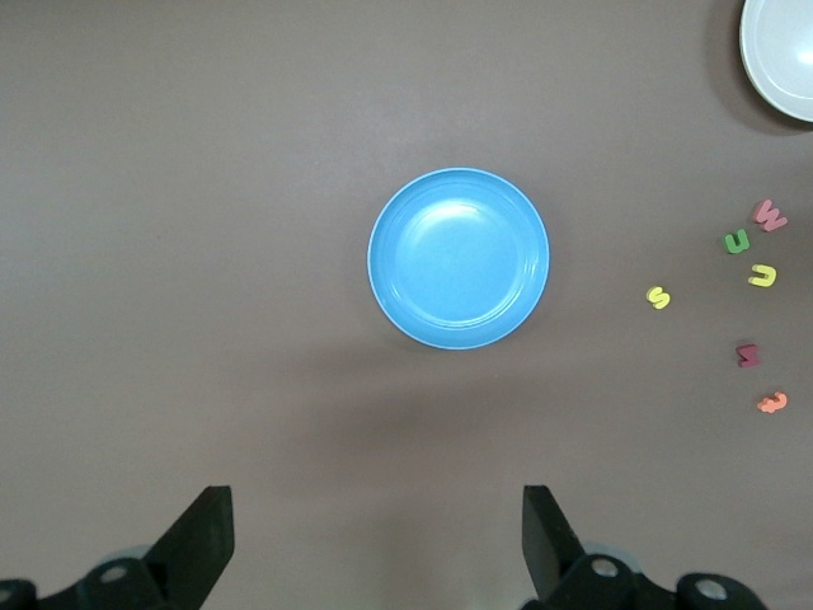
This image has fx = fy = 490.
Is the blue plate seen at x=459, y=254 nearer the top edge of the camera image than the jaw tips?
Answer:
Yes.
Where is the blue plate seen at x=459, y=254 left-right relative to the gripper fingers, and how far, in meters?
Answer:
0.064 meters right or so.
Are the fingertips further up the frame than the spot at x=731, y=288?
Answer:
No.
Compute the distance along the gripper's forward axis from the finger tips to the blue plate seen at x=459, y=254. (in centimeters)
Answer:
39.9 centimeters.
